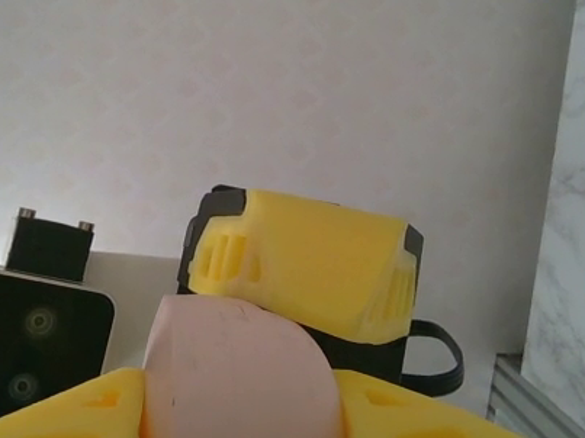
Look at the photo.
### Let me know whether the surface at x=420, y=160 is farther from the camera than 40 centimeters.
yes

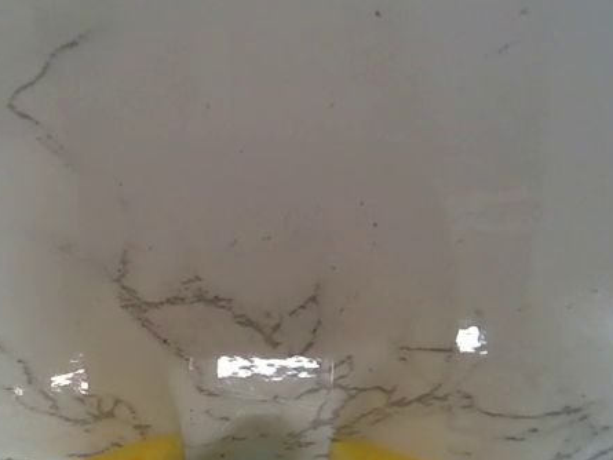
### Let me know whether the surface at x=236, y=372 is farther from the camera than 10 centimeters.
no

